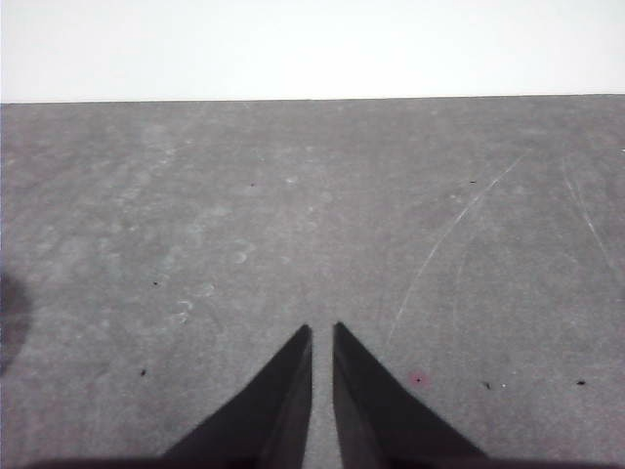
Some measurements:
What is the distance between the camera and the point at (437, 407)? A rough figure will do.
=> Approx. 0.24 m
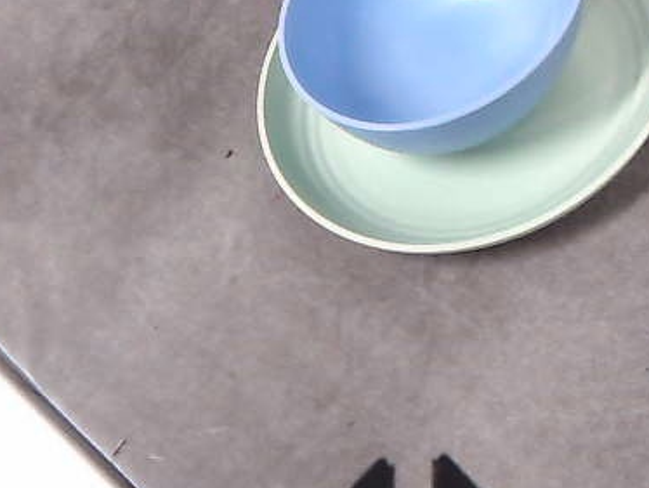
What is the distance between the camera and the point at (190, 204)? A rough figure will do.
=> Approx. 0.42 m
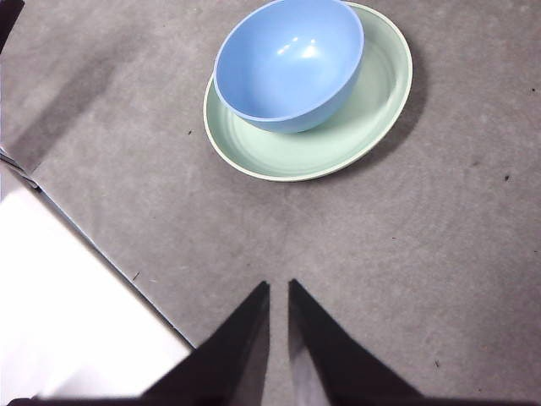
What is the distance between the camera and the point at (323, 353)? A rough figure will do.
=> Approx. 0.08 m
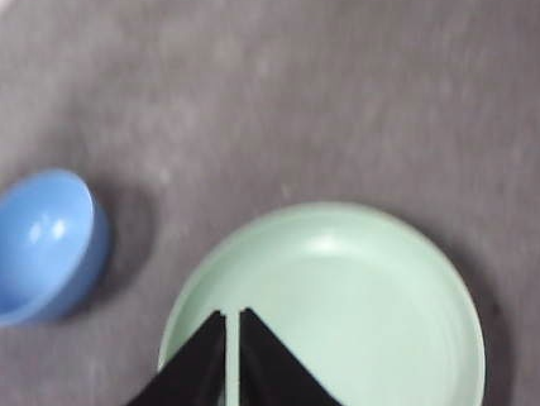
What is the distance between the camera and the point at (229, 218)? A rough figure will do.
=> Approx. 0.45 m
